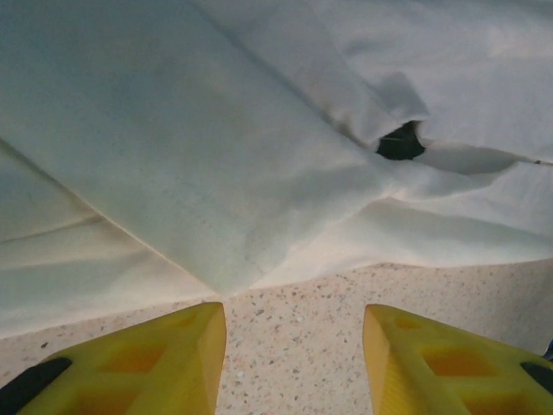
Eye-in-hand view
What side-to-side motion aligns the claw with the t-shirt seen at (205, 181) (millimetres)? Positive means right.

-33

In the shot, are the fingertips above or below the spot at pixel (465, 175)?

below

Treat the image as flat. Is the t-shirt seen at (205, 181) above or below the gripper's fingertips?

above

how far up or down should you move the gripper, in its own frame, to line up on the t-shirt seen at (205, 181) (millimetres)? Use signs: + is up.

14

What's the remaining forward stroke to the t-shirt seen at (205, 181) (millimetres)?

54

